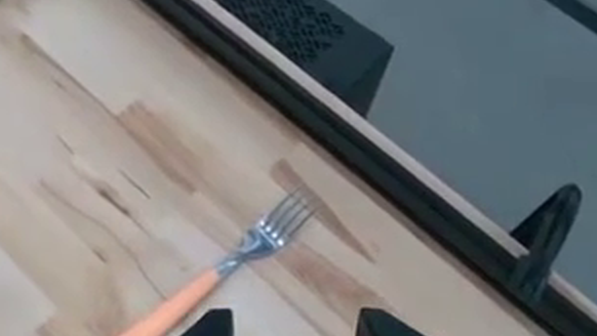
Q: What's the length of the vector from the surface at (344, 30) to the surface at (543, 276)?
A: about 58.2cm
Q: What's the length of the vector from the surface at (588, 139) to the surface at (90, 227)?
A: about 151.2cm
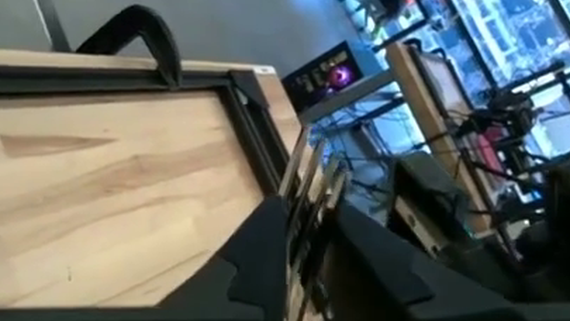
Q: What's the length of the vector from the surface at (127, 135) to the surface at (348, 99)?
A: about 159.8cm
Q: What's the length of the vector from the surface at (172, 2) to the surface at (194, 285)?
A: about 232.5cm
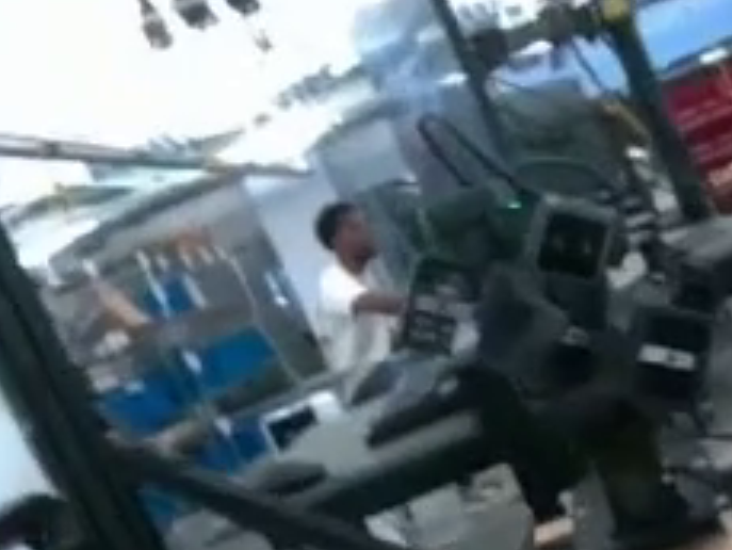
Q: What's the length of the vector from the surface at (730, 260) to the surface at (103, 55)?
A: about 396.7cm
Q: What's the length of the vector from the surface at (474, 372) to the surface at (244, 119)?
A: about 365.1cm
